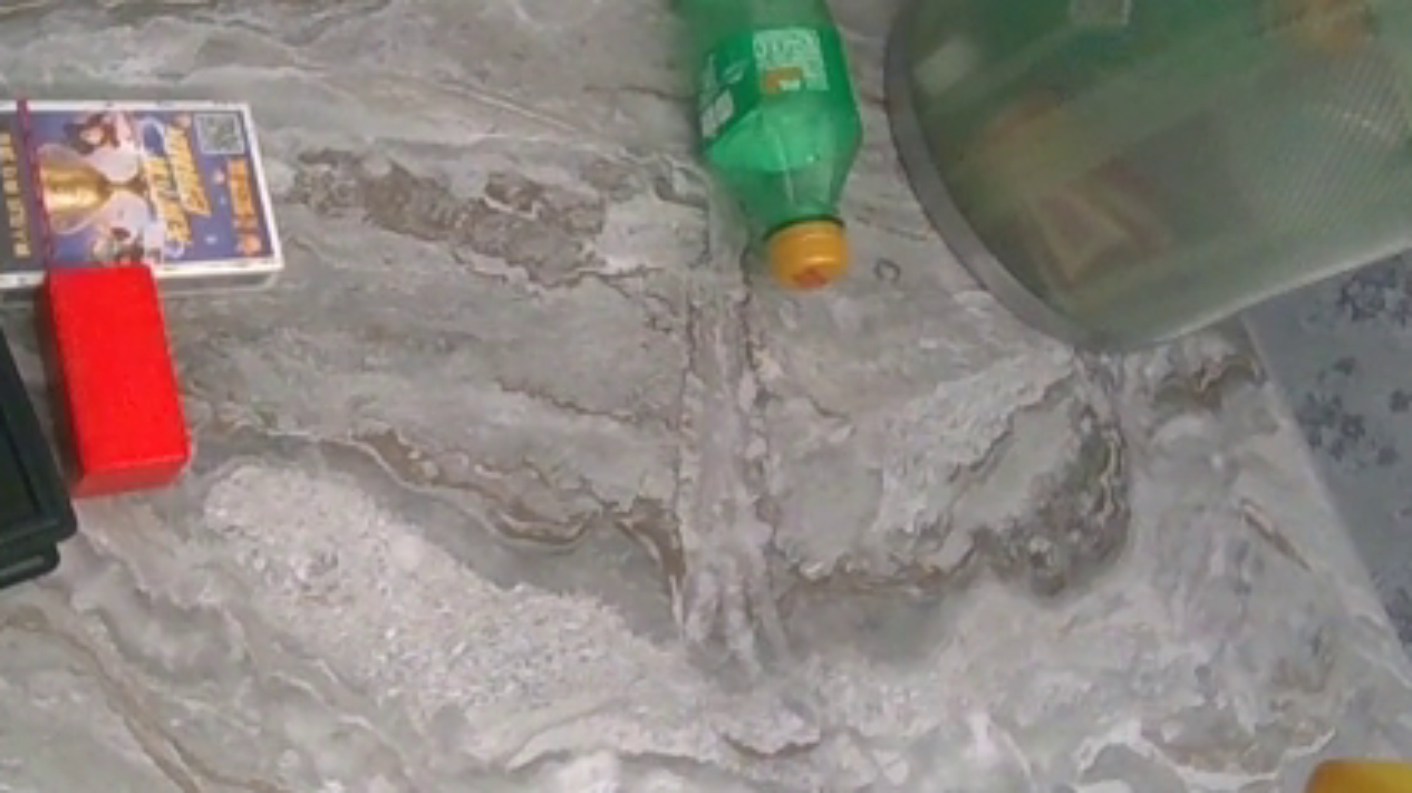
Going sideways from the right border of the picture to the red block seen at (105, 332), would the path cross the green soda bottle seen at (767, 55)'s horizontal position? Format: JSON
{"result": "yes"}

Which way should the gripper drift, right or left, to bump into the red block seen at (105, 332)? Format: JSON
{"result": "left"}

If held right in front of the wrist camera, which would block more of the view, the red block seen at (105, 332) or the green soda bottle seen at (767, 55)? Format: JSON
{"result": "the green soda bottle"}

Should a claim that the green soda bottle seen at (767, 55) takes up more space than the red block seen at (105, 332) be corrected? Format: JSON
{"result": "no"}

